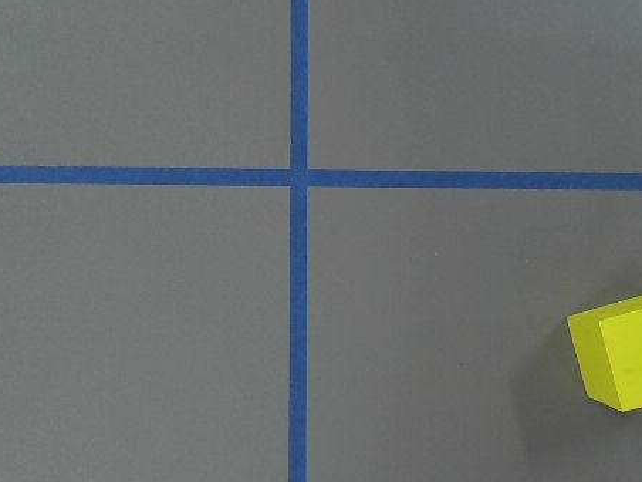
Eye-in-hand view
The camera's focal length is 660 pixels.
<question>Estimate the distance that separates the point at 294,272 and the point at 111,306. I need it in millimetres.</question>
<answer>105</answer>
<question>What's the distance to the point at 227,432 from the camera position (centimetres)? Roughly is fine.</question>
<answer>38</answer>
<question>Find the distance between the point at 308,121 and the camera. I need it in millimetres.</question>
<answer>386</answer>
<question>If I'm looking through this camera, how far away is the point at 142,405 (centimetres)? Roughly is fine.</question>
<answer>38</answer>
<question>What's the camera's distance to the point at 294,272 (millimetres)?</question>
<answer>381</answer>
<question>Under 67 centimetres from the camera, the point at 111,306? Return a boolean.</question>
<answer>True</answer>
